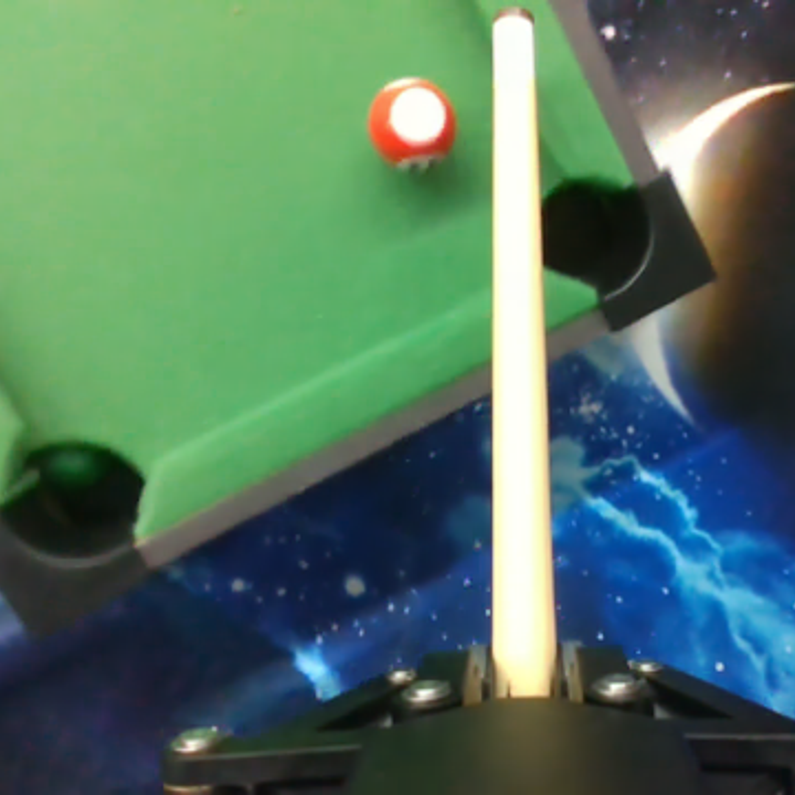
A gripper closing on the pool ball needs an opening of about 2.4 centimetres.
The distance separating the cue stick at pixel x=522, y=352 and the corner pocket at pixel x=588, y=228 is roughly 14.9 centimetres.
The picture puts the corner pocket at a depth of 32.7 centimetres.
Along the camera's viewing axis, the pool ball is 27.3 centimetres out.
